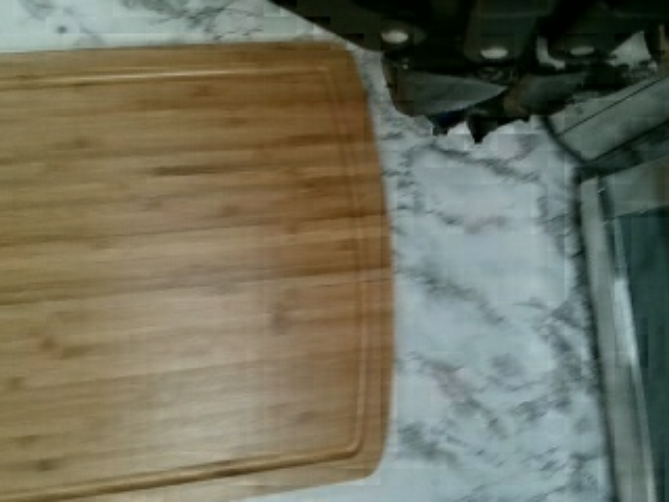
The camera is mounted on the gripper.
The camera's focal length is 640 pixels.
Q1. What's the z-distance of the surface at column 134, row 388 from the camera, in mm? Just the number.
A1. 412

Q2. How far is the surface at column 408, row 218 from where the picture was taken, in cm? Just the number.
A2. 45.8

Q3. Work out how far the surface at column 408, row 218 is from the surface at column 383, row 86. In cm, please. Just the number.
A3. 9.7

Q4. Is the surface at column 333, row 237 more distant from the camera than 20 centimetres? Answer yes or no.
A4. Yes.

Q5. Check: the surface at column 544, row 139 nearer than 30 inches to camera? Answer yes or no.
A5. Yes.

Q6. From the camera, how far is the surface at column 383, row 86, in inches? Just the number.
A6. 18.2

